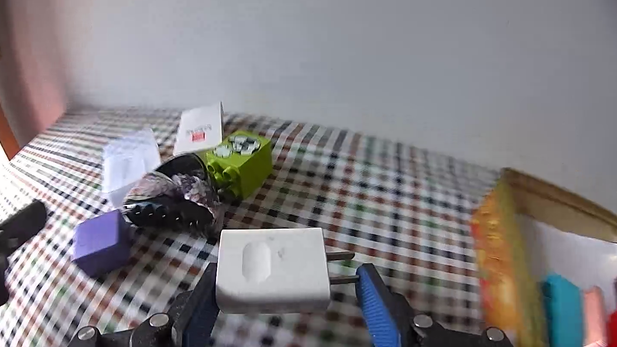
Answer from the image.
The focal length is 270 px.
The estimated width of the white charger at (x=272, y=269) is 44 mm.
Along the camera's viewing axis, the tin at (x=501, y=248) is 117 mm out.
In the depth comparison of the counter at (x=394, y=205) and the white charger at (x=272, y=269), the closer one is the white charger.
